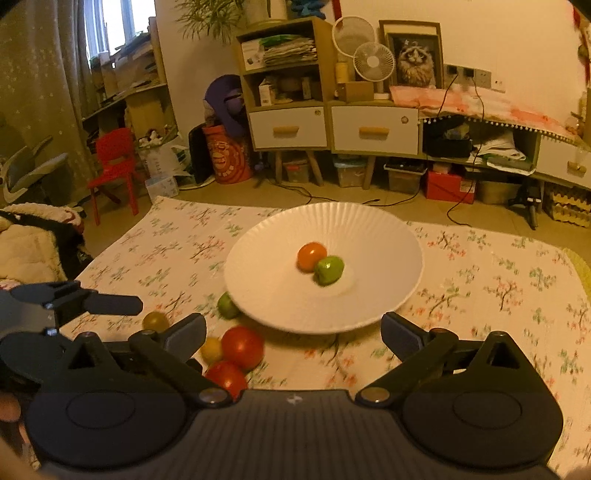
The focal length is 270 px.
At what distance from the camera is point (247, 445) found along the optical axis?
39 millimetres

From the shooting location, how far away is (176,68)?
1396 mm

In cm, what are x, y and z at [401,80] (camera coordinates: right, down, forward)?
(49.9, -79.4, 102.2)

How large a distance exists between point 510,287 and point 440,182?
3.008ft

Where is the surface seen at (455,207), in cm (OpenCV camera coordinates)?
(68.0, -18.6, 99.8)

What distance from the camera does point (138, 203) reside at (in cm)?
150.3

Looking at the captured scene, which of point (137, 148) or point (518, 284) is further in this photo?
point (137, 148)

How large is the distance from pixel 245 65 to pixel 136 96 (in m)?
0.901

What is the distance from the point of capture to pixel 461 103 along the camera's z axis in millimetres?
810

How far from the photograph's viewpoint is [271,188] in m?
1.358

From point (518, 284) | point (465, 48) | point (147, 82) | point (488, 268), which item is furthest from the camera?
point (147, 82)

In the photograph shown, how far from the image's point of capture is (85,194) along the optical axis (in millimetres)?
1771

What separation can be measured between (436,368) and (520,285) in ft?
0.936

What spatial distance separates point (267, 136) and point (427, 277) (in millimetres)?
1113

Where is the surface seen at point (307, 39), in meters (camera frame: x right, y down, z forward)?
(0.056, -0.864, 0.872)

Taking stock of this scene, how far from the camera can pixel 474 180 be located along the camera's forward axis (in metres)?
0.944

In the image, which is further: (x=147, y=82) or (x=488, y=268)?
(x=147, y=82)

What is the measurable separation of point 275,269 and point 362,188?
3.315 ft

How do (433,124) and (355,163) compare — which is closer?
(433,124)

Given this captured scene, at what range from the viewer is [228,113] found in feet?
4.092

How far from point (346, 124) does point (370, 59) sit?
334 millimetres

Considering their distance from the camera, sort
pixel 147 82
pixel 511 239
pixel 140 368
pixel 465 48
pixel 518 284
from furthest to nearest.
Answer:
pixel 147 82
pixel 465 48
pixel 511 239
pixel 518 284
pixel 140 368

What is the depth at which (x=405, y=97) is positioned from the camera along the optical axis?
902 millimetres
